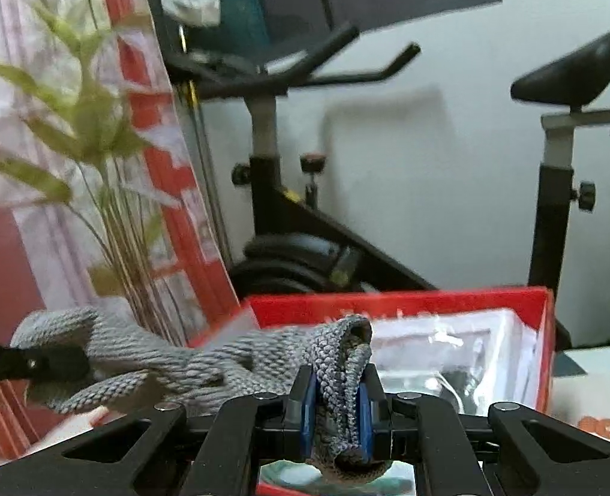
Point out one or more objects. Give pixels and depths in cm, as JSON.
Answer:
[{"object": "black exercise bike", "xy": [308, 221], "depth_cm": 93.1}, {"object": "grey knitted cloth", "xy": [166, 369], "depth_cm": 23.2}, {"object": "green plant", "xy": [81, 139], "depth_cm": 64.2}, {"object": "red box", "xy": [406, 309], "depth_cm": 37.5}]

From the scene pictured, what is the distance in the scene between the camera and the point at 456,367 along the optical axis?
30.4cm

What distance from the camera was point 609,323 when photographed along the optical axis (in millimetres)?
955

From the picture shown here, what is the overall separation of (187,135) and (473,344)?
111.8cm

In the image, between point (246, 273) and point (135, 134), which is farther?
point (246, 273)

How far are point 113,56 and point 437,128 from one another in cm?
73.4

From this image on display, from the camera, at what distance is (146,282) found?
28.91 inches

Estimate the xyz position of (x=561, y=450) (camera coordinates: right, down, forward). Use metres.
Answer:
(0.051, 0.041, 0.073)

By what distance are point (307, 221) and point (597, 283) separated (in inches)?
28.85

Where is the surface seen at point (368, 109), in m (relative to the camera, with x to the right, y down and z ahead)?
(0.155, -0.349, 1.081)

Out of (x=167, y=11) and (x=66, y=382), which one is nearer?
(x=66, y=382)

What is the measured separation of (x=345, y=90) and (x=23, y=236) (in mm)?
834

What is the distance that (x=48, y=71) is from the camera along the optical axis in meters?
0.585

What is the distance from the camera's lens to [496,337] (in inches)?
11.83

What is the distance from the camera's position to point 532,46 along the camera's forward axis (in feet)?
2.765

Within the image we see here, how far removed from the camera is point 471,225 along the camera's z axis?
104.6 centimetres

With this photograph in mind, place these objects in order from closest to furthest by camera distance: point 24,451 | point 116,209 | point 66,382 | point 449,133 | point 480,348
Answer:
point 66,382, point 480,348, point 24,451, point 116,209, point 449,133

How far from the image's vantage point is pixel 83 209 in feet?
2.100
